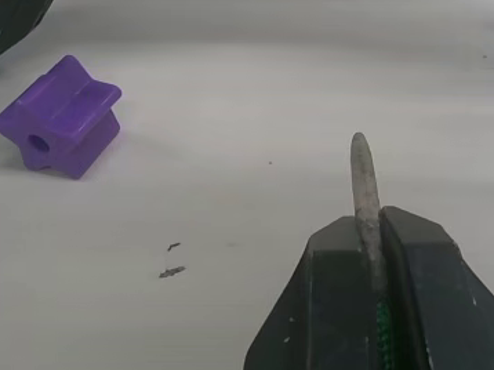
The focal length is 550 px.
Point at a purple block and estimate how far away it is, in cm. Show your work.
Position in the image: (62, 123)
Opposite edges: (24, 161), (102, 83)
Size in the image = √((102 - 24)² + (161 - 83)²) = 110 px
Real size ≈ 3.8 cm
Depth = focal length × real size / size in the image = 550 × 3.8 / 110 = 19.0 cm
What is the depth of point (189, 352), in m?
0.14
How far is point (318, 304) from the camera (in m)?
0.07
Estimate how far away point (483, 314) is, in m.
0.07
